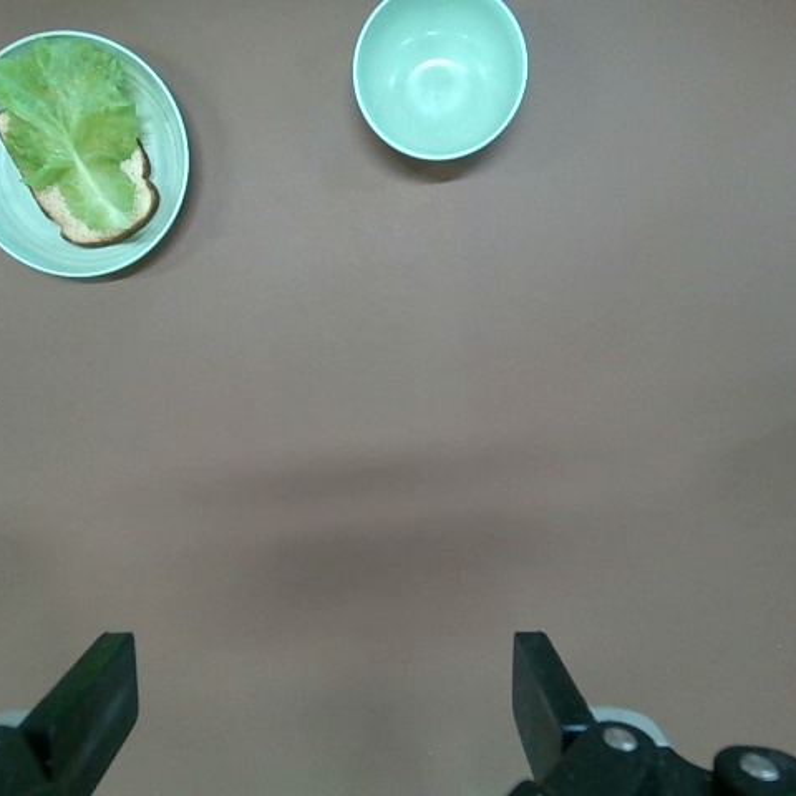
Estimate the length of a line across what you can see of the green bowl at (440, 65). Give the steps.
Actual size ≈ 13.6 cm
Opposite edges: (354, 80), (524, 80)
Apparent size = 524 − 354 = 170 px
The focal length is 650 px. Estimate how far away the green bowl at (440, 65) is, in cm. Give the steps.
Distance = focal length × actual size / apparent size = 650 × 13.6 / 170 = 52.0 cm
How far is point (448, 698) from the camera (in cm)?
63.2
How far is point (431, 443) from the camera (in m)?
0.594
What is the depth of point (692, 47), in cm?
53.9
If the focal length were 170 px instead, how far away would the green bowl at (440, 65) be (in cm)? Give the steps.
Distance = focal length × actual size / apparent size = 170 × 13.6 / 170 = 13.6 cm
